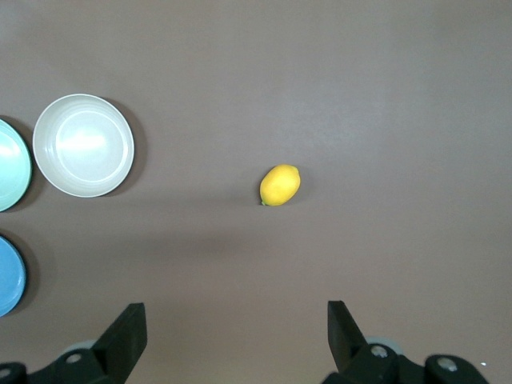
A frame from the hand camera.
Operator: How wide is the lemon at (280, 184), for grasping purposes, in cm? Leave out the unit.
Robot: 6.3
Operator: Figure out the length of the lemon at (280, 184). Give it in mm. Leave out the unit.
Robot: 93
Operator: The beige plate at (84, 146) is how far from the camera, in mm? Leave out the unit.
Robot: 608
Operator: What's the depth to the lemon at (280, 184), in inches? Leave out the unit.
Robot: 22.1
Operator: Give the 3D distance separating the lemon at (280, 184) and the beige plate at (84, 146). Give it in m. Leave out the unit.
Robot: 0.394
